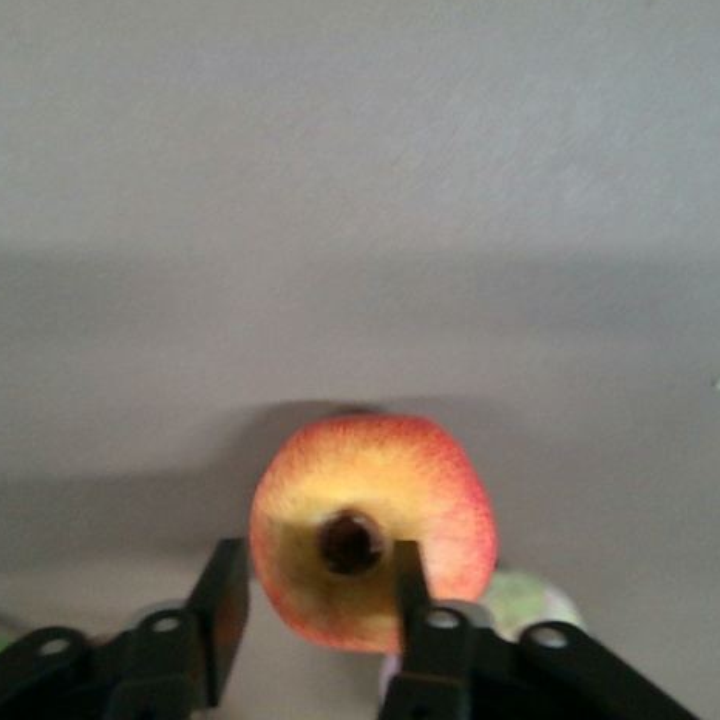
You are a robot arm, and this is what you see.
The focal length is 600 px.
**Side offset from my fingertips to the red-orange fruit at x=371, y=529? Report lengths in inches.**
0.6 inches right

